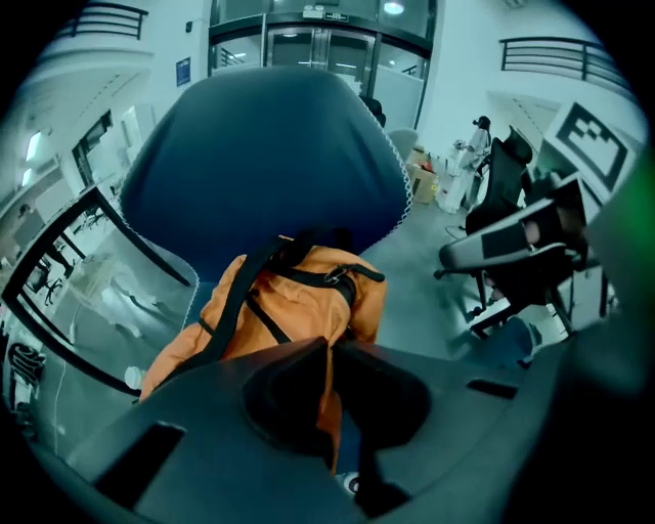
Query: Checking: how far is the spot at pixel (x=206, y=181) from my camera right now? Tell me briefly.
Result: 0.178 m or so.
Query: The spot at pixel (x=286, y=229) and the spot at pixel (x=441, y=211): which one is nearer to the camera? Tell me briefly.
Result: It's the spot at pixel (x=286, y=229).
Query: what's the real distance the spot at pixel (x=441, y=211) to the spot at pixel (x=206, y=181)
Tell me briefly.
Result: It's about 2.640 m.
Query: Along the viewing direction, how far away is the spot at pixel (x=225, y=265)? Tell me briefly.
Result: Approximately 0.287 m.
Query: Which of the spot at pixel (x=278, y=133) and the spot at pixel (x=468, y=250) is at the front, depth-wise? Tell me briefly.
Result: The spot at pixel (x=468, y=250) is closer.
